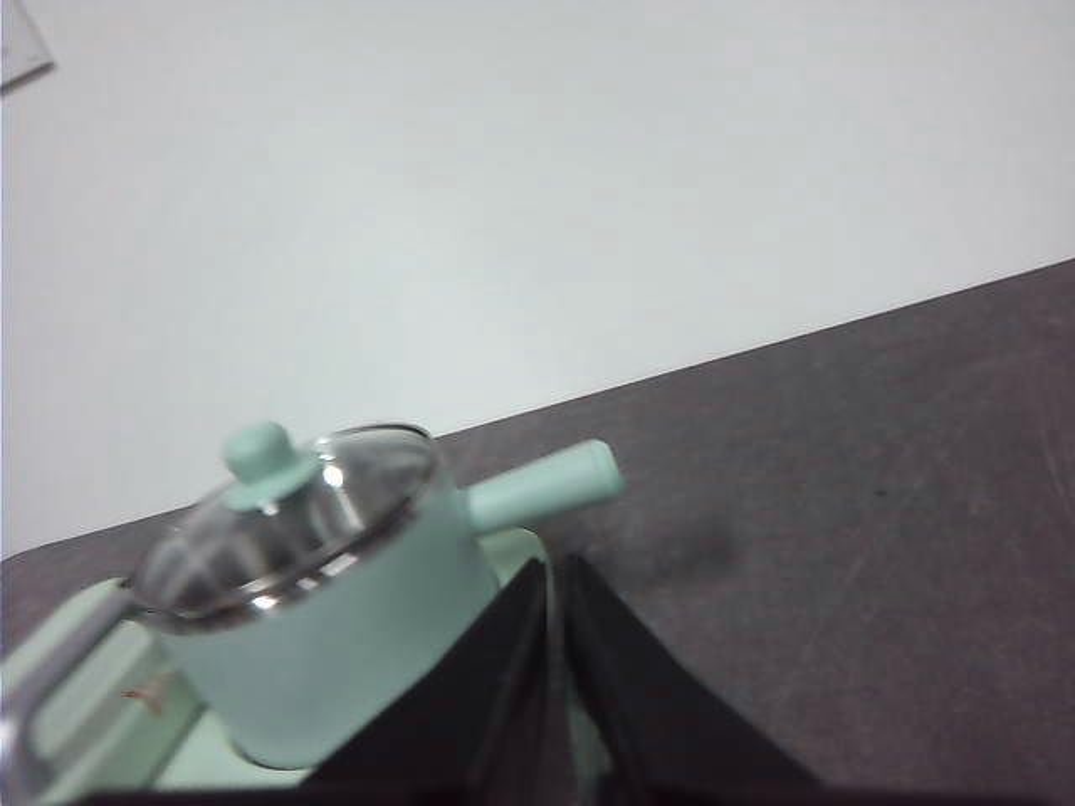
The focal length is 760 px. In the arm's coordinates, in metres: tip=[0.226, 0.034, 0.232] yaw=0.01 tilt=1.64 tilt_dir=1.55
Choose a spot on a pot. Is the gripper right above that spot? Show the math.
Pot: pixel (328, 647)
Going straight down, the gripper lands: below the picture
Offset right in the picture ≈ -0.135 m
Offset up in the picture ≈ 0.167 m
Picture right, in the arm's axes = (cos(yaw), sin(yaw)) = (cos(0.01), sin(0.01)) = (1.000, 0.010)
Picture up, in the arm's axes = (-sin(yaw), cos(yaw)) = (-0.010, 1.000)
Move = offset right · picture right + offset up · picture up = -0.135 · (1.000, 0.010) + 0.167 · (-0.010, 1.000) = (-0.137, 0.166) m
Goal = tip + move = (0.226, 0.034) + (-0.137, 0.166) = (0.089, 0.200) m
Distance to move = √((-0.137)² + 0.166²) = 0.215 m
Lined up (within 0.02 m)? 0.215 ≥ 0.02, so no
